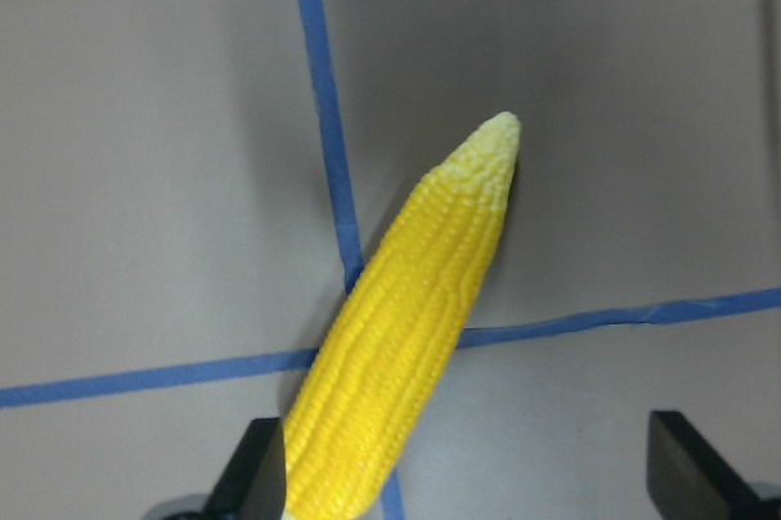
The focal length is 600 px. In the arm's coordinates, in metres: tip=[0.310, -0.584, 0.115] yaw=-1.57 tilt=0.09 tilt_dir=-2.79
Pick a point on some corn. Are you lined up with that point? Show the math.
Corn: at (398, 340)
Spot straight below the gripper: (438, 312)
Offset right in the picture ≈ -0.017 m
Offset up in the picture ≈ -0.011 m
Picture right, in the arm's axes = (cos(yaw), sin(yaw)) = (cos(-1.57), sin(-1.57)) = (0.001, -1.000)
Picture up, in the arm's axes = (-sin(yaw), cos(yaw)) = (1.000, 0.001)
Move = offset right * picture right + offset up * picture up = -0.017 * (0.001, -1.000) + (-0.011) * (1.000, 0.001) = (-0.011, 0.017) m
Goal = tip + move = (0.310, -0.584) + (-0.011, 0.017) = (0.299, -0.567) m
Distance to move = sqrt((-0.011)^2 + 0.017^2) = 0.02025 m
Lined up (within 0.02 m)? 0.02025 >= 0.02, so no
